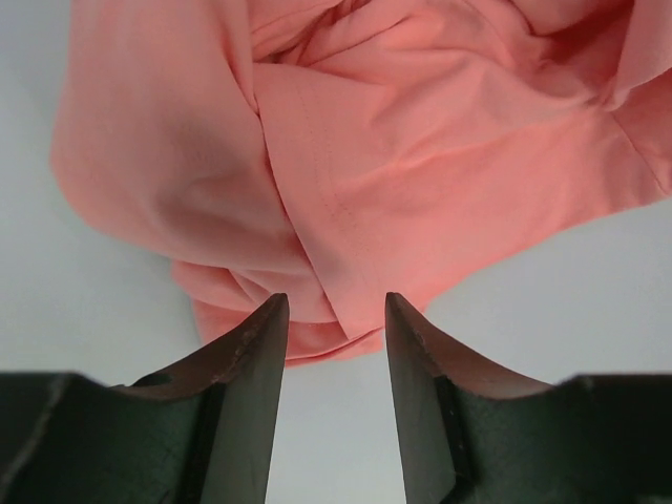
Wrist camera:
depth from camera for the spot at pixel (x=20, y=282)
Options: 16.7 cm | 11.3 cm | 24.7 cm | 7.6 cm
24.7 cm
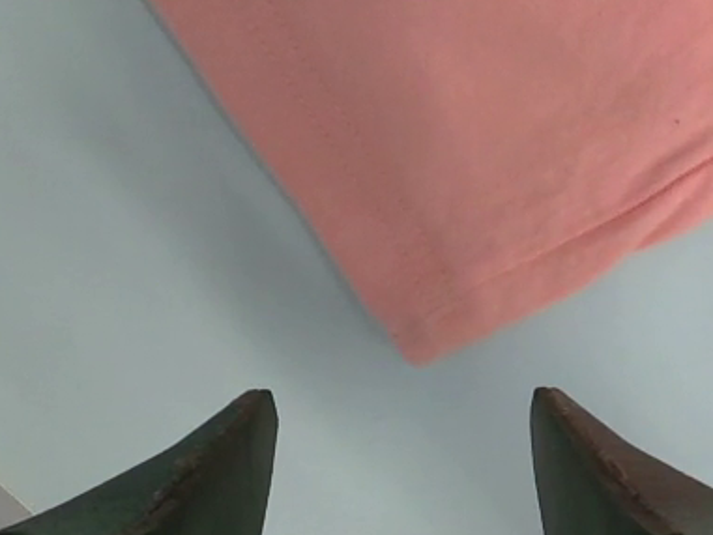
depth from camera for the spot at pixel (x=128, y=156)
Options: 11.4 cm | 20.0 cm | 35.2 cm
20.0 cm
